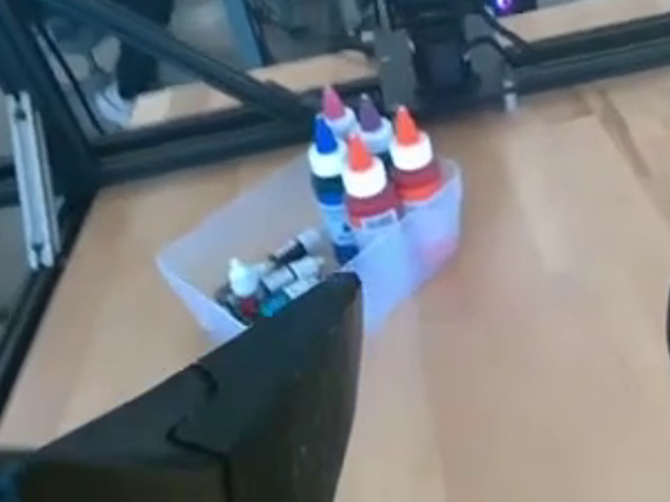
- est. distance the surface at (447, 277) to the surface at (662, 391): 0.17 meters
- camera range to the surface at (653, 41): 0.67 meters
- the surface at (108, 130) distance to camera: 0.80 meters
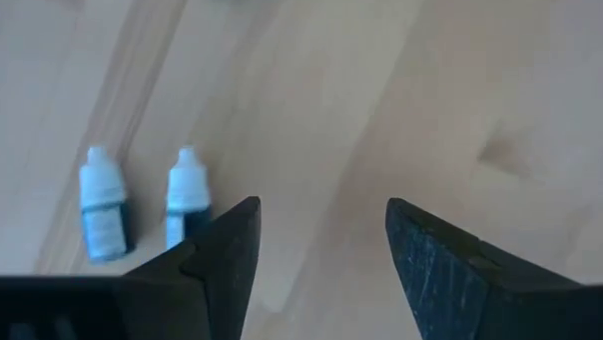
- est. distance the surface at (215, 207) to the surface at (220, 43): 0.07 meters
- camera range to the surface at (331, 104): 0.14 meters
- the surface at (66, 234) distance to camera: 0.15 meters
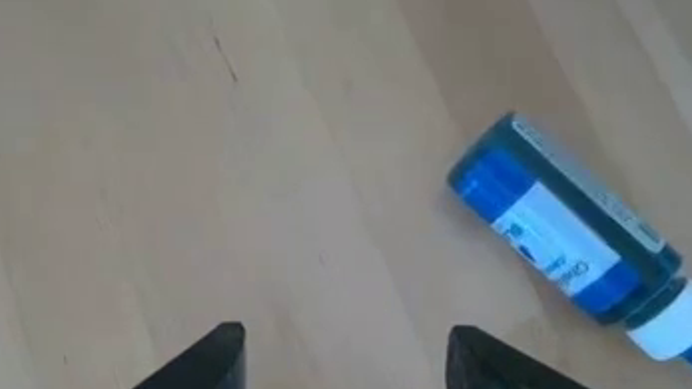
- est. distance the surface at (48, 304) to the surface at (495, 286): 0.17 meters
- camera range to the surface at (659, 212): 0.25 meters
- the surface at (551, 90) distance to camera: 0.27 meters
